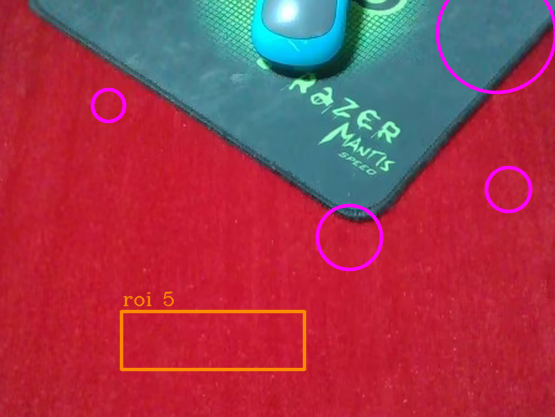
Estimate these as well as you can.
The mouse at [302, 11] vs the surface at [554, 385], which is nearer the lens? The surface at [554, 385]
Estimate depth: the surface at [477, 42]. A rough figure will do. 46 cm
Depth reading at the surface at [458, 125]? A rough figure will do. 43 cm
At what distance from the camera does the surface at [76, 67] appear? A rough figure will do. 46 cm
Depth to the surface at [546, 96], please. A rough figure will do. 44 cm
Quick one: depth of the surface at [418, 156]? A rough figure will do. 42 cm
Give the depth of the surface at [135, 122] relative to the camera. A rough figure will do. 43 cm
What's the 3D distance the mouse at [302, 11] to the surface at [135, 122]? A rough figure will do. 11 cm
